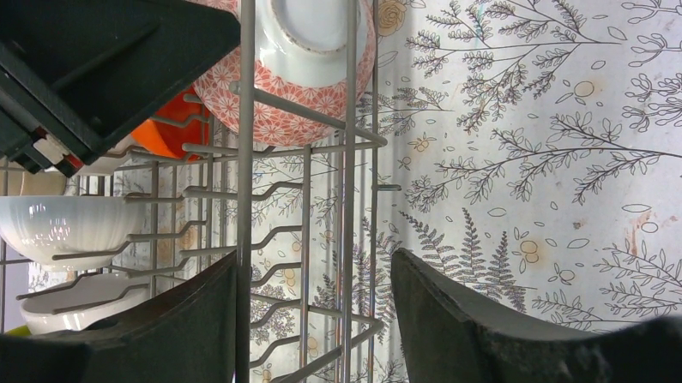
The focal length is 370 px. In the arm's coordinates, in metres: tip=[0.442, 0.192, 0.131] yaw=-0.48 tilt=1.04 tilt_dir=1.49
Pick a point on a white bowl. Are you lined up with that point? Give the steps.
White bowl: at (49, 226)
Going straight down, the gripper lands at: (423, 243)
Offset right in the image ≈ -0.245 m
Offset up in the image ≈ 0.012 m
Image right, in the arm's axes = (cos(yaw), sin(yaw)) = (cos(-0.48), sin(-0.48)) = (0.887, -0.462)
Image up, in the arm's axes = (-sin(yaw), cos(yaw)) = (0.462, 0.887)
Move = offset right × image right + offset up × image up = -0.245 × (0.887, -0.462) + 0.012 × (0.462, 0.887) = (-0.212, 0.124) m
Goal = tip + move = (0.442, 0.192) + (-0.212, 0.124) = (0.230, 0.316) m
Length of the move = √((-0.212)² + 0.124²) = 0.246 m
Lined up (within 0.02 m)? 0.246 ≥ 0.02, so no
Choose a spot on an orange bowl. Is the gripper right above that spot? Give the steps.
Orange bowl: at (162, 137)
Going straight down, the gripper lands at: (423, 243)
Offset right in the image ≈ -0.154 m
Offset up in the image ≈ 0.074 m
Image right, in the arm's axes = (cos(yaw), sin(yaw)) = (cos(-0.48), sin(-0.48)) = (0.887, -0.462)
Image up, in the arm's axes = (-sin(yaw), cos(yaw)) = (0.462, 0.887)
Move = offset right × image right + offset up × image up = -0.154 × (0.887, -0.462) + 0.074 × (0.462, 0.887) = (-0.102, 0.137) m
Goal = tip + move = (0.442, 0.192) + (-0.102, 0.137) = (0.340, 0.329) m
Length of the move = √((-0.102)² + 0.137²) = 0.171 m
Lined up (within 0.02 m)? 0.171 ≥ 0.02, so no
